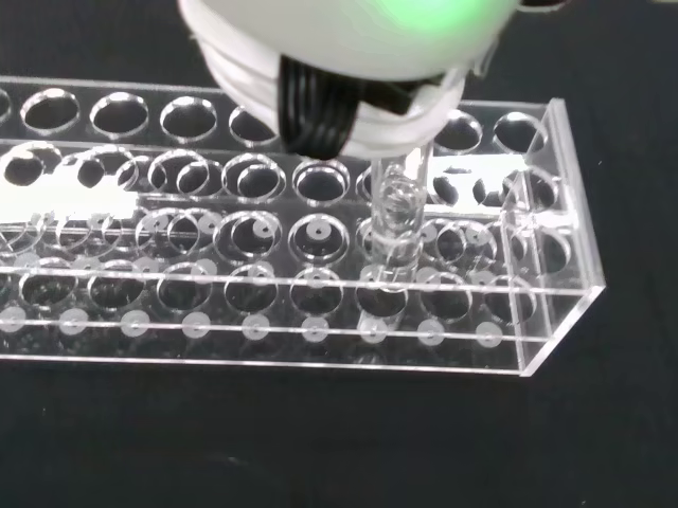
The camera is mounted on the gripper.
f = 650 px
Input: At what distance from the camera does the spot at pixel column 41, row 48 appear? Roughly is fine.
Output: 343mm
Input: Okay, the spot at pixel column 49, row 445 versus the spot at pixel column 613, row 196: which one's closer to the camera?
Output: The spot at pixel column 49, row 445
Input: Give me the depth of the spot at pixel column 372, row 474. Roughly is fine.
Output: 241mm
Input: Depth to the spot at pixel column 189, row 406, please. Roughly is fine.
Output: 248mm
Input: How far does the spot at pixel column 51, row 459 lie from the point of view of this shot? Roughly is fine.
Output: 234mm
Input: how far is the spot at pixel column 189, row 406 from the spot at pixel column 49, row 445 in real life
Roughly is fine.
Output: 50mm
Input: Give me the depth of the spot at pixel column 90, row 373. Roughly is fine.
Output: 251mm
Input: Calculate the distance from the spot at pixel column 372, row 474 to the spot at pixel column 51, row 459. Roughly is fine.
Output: 116mm
